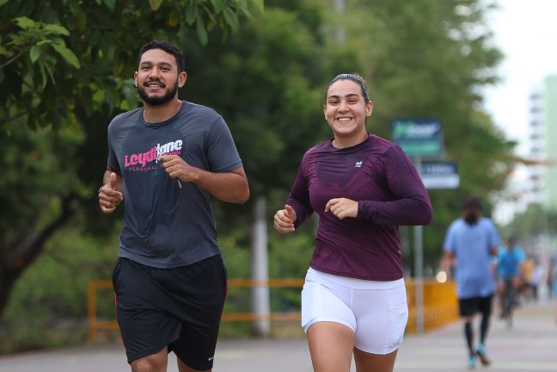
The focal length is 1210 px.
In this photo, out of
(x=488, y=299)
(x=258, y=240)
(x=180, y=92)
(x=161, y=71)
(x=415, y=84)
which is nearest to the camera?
(x=161, y=71)

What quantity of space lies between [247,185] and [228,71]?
42.1 ft

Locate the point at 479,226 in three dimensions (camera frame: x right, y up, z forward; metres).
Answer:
(2.25, -0.46, 13.64)

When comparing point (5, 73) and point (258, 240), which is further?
point (258, 240)

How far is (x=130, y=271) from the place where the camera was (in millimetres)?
5883

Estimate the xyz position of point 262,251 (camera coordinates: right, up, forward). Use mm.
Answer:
(-308, -1273, 23500)

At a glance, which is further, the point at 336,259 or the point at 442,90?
the point at 442,90

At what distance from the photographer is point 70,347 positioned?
19828mm

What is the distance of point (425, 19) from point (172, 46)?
107 ft

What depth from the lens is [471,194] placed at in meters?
38.8

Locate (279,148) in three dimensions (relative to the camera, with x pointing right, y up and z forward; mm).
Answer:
(20, 581, 18859)

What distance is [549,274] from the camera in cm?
5753

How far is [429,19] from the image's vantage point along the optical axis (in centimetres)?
3794

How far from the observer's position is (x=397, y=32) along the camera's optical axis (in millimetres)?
38281

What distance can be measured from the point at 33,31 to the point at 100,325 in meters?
14.9

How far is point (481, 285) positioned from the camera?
1344cm

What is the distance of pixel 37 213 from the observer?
18.5 metres

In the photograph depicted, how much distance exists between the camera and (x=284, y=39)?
65.3 ft

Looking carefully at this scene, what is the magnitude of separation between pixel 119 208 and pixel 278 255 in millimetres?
9531

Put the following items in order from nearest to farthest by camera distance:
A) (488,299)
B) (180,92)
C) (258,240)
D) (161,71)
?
(161,71) → (488,299) → (180,92) → (258,240)

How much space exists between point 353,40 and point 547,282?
103ft

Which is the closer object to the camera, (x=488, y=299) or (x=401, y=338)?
(x=401, y=338)

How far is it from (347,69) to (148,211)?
17631mm
